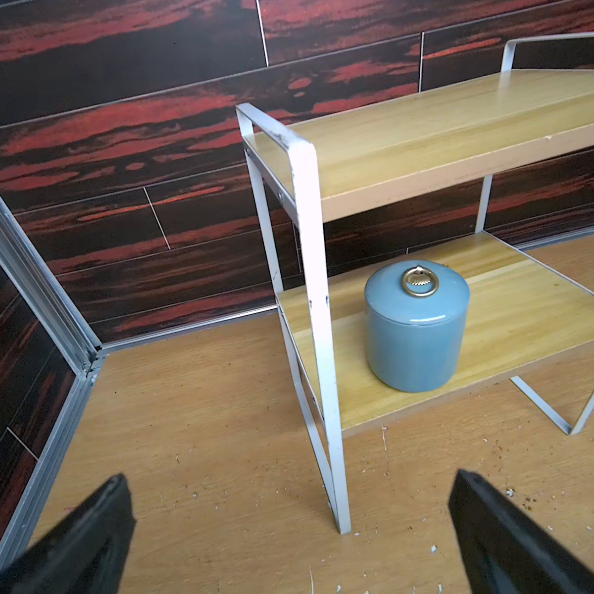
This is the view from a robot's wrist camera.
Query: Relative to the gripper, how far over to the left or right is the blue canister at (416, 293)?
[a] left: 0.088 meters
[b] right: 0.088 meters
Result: b
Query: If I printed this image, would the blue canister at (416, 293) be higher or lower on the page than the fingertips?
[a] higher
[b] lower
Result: a
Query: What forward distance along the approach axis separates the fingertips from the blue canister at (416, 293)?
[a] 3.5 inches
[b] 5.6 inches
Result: b
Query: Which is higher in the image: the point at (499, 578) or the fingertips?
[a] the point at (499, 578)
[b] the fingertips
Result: b
